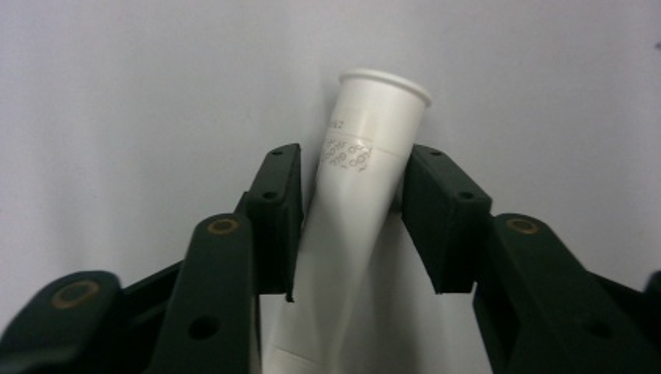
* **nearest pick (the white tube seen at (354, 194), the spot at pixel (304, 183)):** the white tube seen at (354, 194)
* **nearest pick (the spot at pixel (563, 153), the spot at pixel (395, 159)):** the spot at pixel (395, 159)
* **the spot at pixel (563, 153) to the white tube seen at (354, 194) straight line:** 8 centimeters
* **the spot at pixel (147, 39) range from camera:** 11 centimeters
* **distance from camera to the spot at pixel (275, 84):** 11 centimeters
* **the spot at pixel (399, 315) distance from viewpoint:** 11 centimeters
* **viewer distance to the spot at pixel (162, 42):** 11 centimeters
